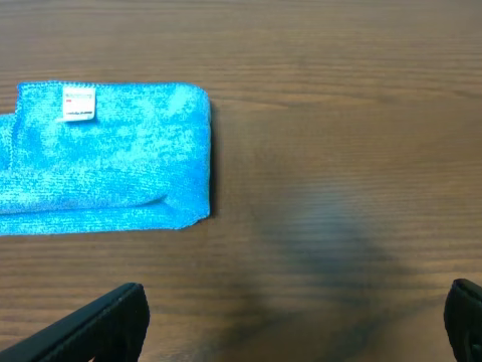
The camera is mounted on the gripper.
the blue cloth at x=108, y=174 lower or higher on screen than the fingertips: Higher
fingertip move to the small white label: Left by 16.1 centimetres, up by 2.1 centimetres, forward by 17.9 centimetres
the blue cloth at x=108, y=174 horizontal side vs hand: Left
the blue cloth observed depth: 21.2 centimetres
